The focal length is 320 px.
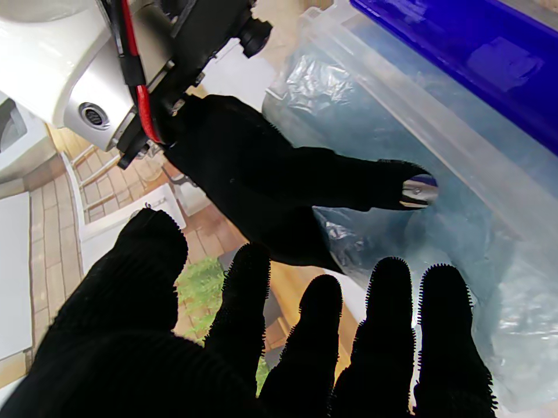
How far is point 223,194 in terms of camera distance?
0.166 meters

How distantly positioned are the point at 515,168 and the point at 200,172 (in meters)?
0.136

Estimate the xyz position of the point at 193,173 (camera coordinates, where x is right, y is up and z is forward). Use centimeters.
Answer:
(-4.5, 1.9, 17.3)

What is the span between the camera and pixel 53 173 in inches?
26.54

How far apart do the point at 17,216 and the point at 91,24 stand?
669 mm

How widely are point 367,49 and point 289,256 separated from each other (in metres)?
0.112

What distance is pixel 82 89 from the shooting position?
0.457 feet

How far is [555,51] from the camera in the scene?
0.101m

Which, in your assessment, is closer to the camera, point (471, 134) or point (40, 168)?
point (471, 134)

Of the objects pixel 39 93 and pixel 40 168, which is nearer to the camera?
pixel 39 93

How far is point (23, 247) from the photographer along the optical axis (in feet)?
1.909

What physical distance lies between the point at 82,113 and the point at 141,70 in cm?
3.7

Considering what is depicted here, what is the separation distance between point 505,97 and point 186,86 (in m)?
0.132

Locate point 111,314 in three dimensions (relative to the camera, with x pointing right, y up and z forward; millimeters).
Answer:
(-32, -21, 62)

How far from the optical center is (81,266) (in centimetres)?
53.5

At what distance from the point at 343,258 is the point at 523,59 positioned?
0.113m

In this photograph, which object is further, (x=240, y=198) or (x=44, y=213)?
(x=44, y=213)

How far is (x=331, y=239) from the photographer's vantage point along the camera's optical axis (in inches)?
6.86

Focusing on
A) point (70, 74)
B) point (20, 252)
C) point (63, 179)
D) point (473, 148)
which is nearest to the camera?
point (473, 148)

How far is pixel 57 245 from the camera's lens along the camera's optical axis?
1.867ft

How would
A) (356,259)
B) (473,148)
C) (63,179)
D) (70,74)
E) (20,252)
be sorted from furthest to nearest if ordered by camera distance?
1. (63,179)
2. (20,252)
3. (356,259)
4. (70,74)
5. (473,148)

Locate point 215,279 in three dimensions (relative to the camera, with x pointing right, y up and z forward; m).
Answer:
(-0.094, -0.106, 0.477)

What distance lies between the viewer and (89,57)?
0.134 meters
